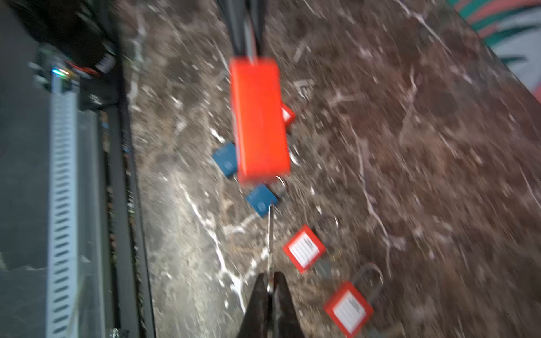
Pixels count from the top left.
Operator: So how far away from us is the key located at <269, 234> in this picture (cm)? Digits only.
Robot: 27.2
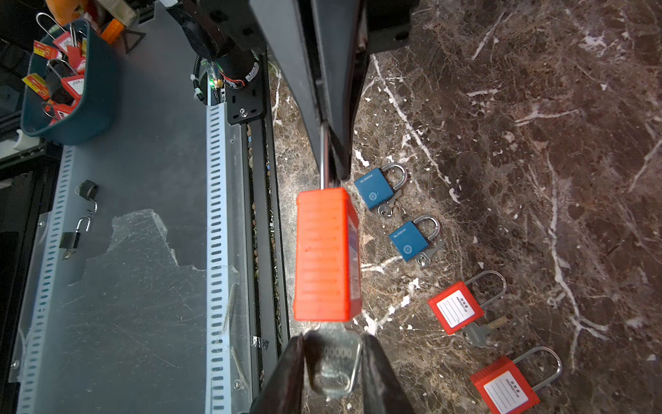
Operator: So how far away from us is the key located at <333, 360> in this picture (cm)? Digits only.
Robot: 8.8
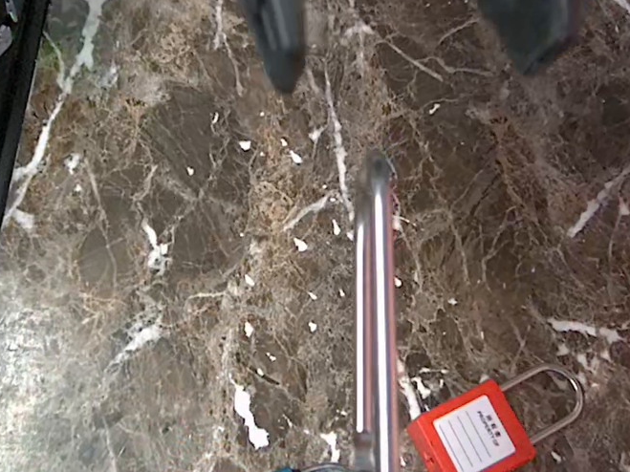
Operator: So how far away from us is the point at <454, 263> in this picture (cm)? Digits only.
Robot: 36.7
